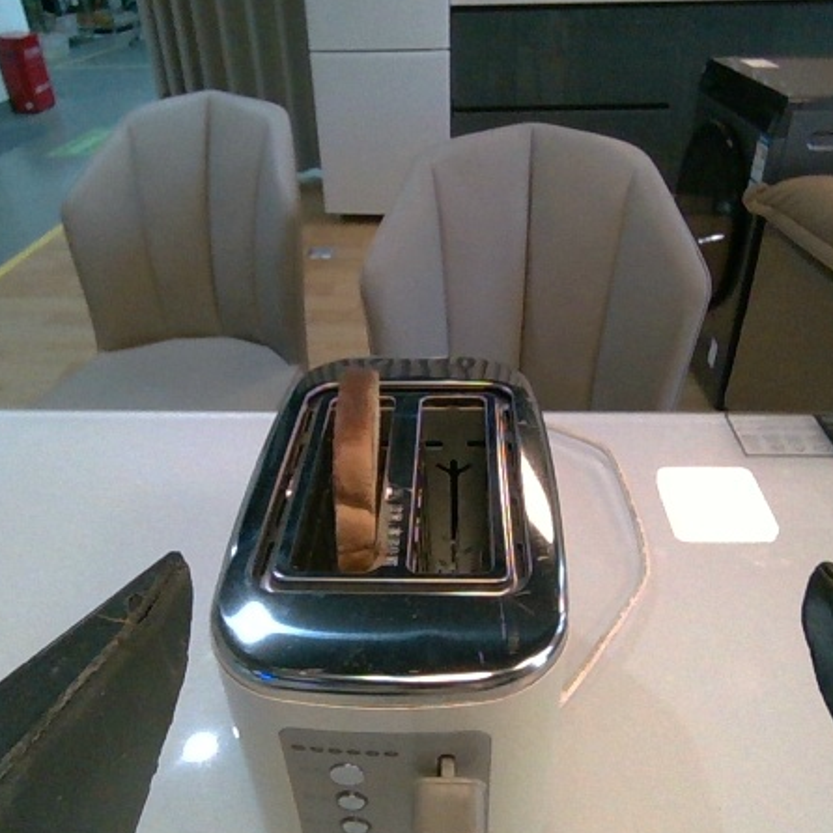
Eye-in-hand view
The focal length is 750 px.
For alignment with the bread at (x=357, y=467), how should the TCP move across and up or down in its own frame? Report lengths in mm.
To line the gripper up with the bread at (x=357, y=467) in its own frame, it should move 43 millimeters to the left and 117 millimeters down.
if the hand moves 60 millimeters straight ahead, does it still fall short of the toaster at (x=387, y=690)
Yes.
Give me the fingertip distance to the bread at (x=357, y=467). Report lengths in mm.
approx 237 millimeters
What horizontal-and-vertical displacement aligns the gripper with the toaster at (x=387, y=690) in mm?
Approximately 26 millimeters to the left and 152 millimeters down.
